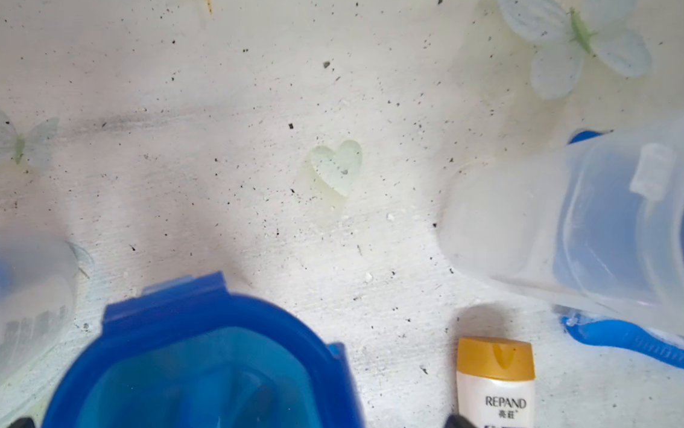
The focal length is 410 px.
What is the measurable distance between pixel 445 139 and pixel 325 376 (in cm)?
21.1

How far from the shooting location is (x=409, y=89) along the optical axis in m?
0.284

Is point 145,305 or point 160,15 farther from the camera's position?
point 160,15

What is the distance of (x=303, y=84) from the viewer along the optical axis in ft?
0.860

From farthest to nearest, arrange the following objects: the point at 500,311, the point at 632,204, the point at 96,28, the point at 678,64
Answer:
the point at 678,64 → the point at 500,311 → the point at 96,28 → the point at 632,204

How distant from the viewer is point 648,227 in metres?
0.157

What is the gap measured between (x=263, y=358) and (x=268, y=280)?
147mm

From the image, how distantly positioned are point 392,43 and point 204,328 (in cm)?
23.5

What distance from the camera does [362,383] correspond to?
26.3 cm

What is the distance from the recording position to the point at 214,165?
24.2 centimetres

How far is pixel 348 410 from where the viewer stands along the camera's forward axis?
4.35 inches

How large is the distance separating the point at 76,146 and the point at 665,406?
41.0 cm

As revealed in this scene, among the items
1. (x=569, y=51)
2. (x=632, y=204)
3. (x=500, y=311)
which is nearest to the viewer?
(x=632, y=204)

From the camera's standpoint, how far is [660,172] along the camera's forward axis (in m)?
0.157

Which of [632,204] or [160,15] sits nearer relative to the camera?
[632,204]

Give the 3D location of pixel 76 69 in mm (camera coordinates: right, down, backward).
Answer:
(-162, -83, -219)

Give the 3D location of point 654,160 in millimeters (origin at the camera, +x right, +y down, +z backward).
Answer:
(97, -16, -159)

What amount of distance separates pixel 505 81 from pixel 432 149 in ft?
0.223

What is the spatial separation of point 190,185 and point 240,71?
0.247 ft

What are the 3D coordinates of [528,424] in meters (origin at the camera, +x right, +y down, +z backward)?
(0.102, 0.113, -0.266)

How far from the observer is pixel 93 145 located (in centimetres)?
21.9

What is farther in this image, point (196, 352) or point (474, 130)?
point (474, 130)

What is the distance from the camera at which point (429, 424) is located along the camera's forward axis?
27.5cm
